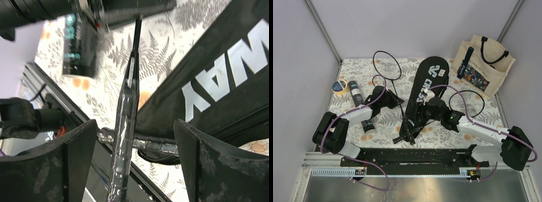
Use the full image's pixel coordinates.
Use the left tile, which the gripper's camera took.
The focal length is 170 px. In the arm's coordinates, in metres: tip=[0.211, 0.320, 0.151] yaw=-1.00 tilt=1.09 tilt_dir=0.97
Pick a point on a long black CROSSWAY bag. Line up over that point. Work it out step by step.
Long black CROSSWAY bag: at (218, 84)
Spot straight below the gripper: (187, 120)
Offset right in the image ≈ 0.049 m
Offset up in the image ≈ 0.049 m
Image right, in the arm's axes = (cos(yaw), sin(yaw)) = (cos(-1.00), sin(-1.00)) = (0.540, -0.841)
Image up, in the arm's axes = (-sin(yaw), cos(yaw)) = (0.841, 0.540)
Move = offset right * image right + offset up * image up = 0.049 * (0.540, -0.841) + 0.049 * (0.841, 0.540) = (0.068, -0.015) m
New position = tip + move = (0.211, 0.320) + (0.068, -0.015) = (0.279, 0.305) m
Length of the move = sqrt(0.068^2 + (-0.015)^2) = 0.070 m
Lined up to begin with (within 0.02 m)? 0.070 >= 0.02, so no
